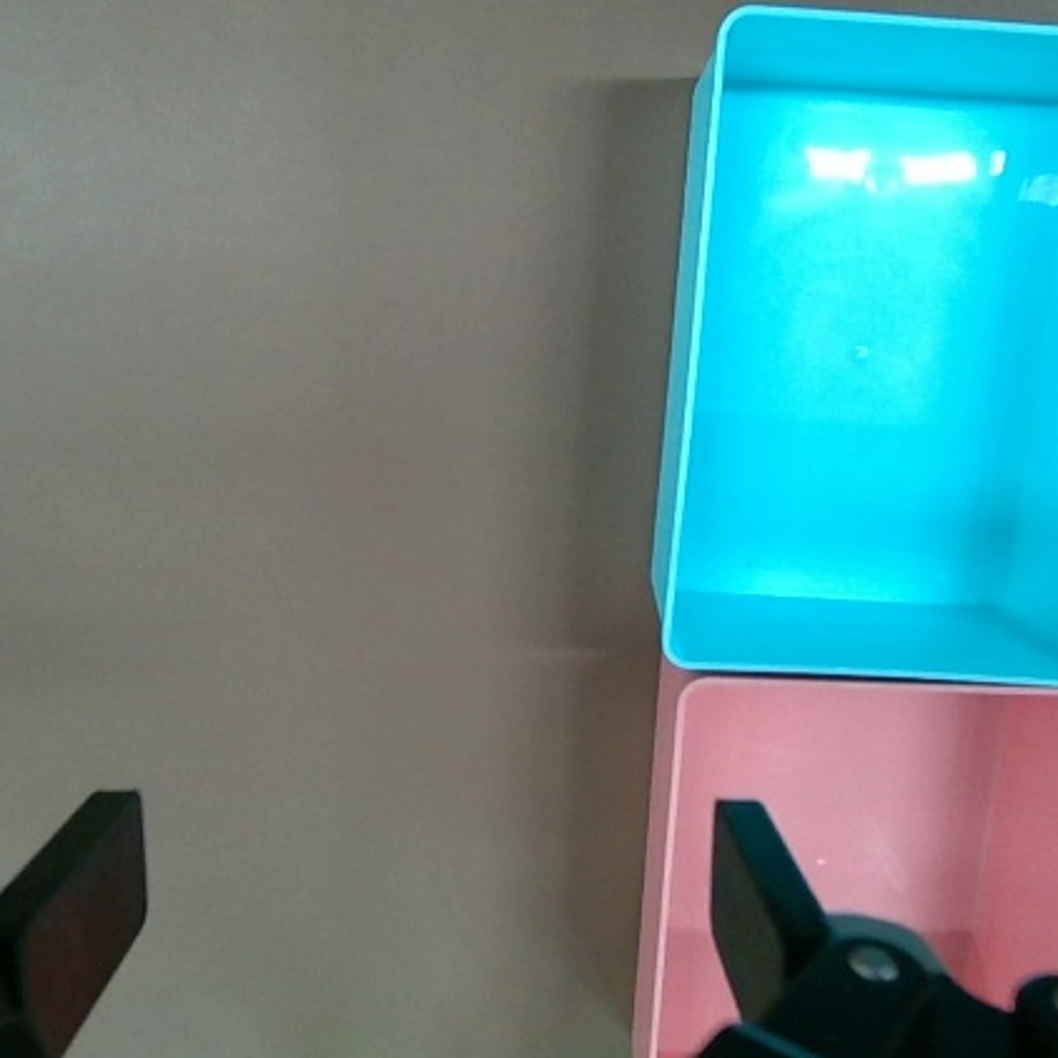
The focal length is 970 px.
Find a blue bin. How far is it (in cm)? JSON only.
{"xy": [941, 211], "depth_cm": 55.3}
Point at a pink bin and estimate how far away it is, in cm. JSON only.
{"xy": [941, 811], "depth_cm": 61.7}
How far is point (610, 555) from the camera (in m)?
0.589
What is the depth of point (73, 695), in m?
0.603
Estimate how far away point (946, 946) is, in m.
0.635
